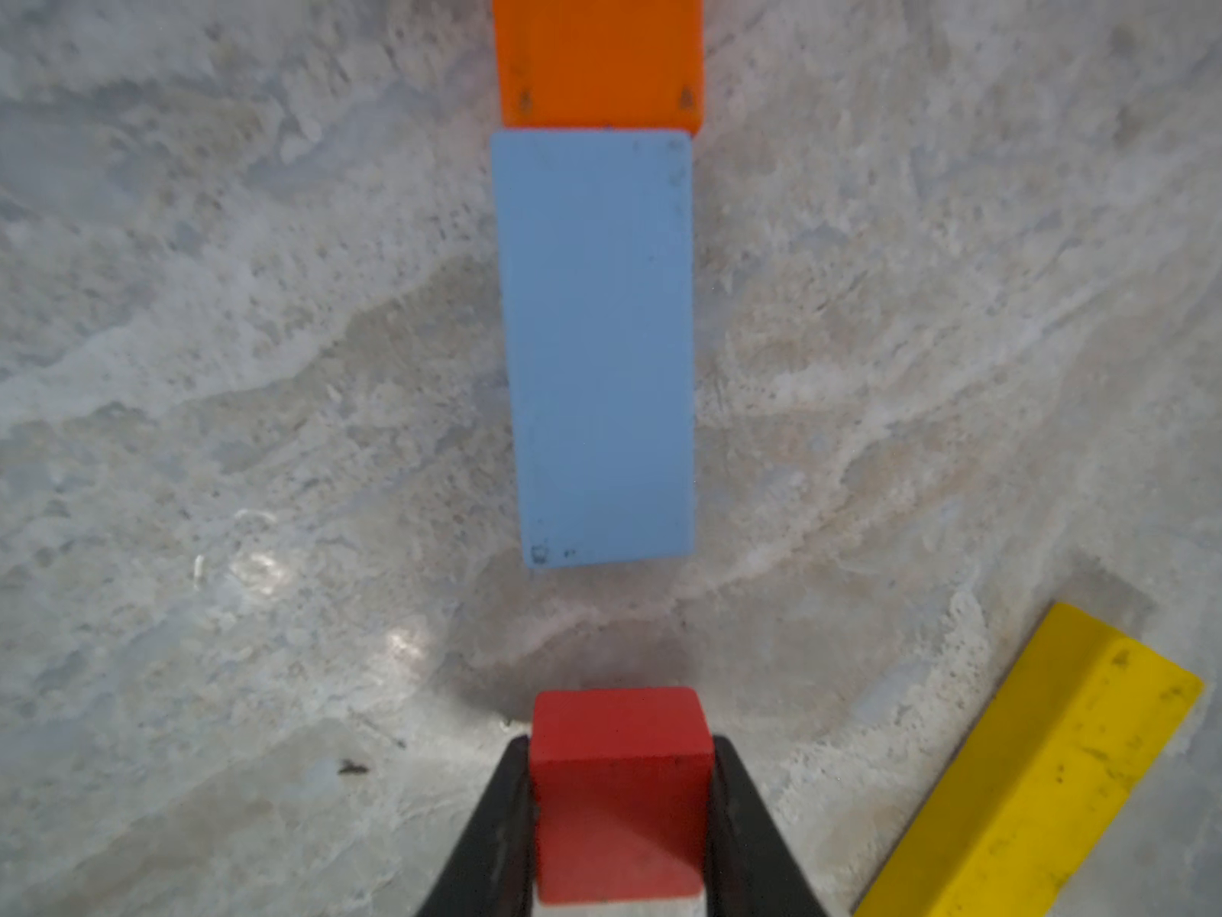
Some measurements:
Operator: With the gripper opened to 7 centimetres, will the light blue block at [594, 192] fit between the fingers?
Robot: yes
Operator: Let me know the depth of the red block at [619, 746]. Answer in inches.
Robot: 3.2
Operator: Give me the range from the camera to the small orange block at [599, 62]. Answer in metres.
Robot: 0.069
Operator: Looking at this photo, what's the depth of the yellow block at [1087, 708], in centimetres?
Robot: 10.6
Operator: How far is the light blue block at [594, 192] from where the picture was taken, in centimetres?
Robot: 7.2
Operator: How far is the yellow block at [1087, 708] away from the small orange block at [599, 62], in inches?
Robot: 5.7
